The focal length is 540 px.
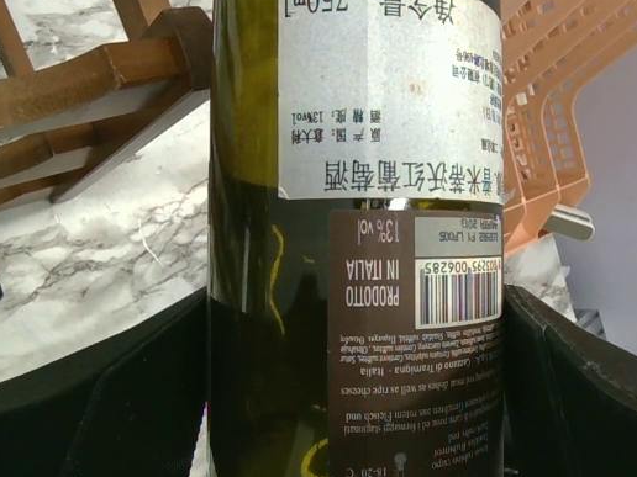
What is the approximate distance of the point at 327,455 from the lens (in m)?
0.103

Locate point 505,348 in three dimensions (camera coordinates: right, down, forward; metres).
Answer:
(0.046, 0.027, 0.126)

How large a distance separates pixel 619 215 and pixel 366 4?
769mm

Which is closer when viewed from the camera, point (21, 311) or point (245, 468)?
point (245, 468)

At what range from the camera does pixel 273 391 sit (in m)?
0.107

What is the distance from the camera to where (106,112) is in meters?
0.205

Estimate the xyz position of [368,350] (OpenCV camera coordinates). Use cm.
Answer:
(1.0, 2.2, 10.3)

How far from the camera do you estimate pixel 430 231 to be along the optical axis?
0.343ft

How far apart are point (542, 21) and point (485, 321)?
0.415 meters

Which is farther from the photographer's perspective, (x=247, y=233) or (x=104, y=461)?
(x=247, y=233)

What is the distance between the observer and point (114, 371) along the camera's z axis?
9.0 centimetres

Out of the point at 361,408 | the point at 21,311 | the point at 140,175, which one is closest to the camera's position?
the point at 361,408

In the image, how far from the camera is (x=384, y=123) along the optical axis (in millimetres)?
104

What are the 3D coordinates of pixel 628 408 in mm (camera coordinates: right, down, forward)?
(41, 23, 67)

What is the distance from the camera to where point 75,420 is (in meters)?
0.076

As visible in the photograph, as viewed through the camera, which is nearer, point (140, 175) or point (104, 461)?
point (104, 461)

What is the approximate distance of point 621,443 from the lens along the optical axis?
69 millimetres

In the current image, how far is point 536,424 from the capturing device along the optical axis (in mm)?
106

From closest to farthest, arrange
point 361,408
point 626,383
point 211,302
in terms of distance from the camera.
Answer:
point 626,383
point 361,408
point 211,302

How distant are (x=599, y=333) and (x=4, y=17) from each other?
84.1 centimetres

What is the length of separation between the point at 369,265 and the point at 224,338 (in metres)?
0.037

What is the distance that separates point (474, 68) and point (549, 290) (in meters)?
0.724
